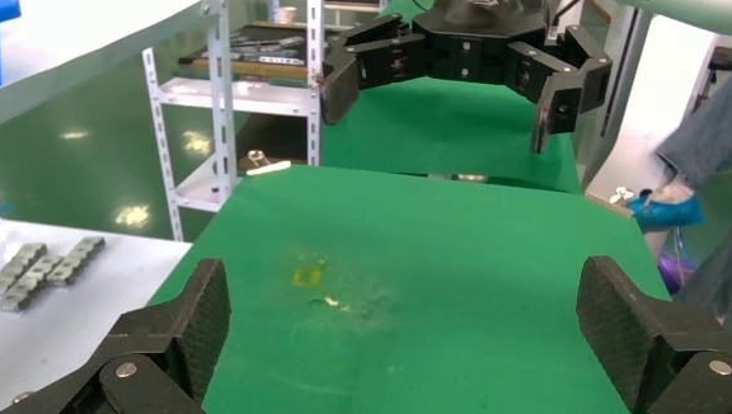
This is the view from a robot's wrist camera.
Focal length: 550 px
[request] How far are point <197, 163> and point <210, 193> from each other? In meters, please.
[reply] 0.83 m
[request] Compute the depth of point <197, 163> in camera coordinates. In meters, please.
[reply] 2.47 m
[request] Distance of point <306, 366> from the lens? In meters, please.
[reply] 0.53 m
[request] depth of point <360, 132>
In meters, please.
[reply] 1.48 m
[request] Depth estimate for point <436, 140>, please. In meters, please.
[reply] 1.46 m
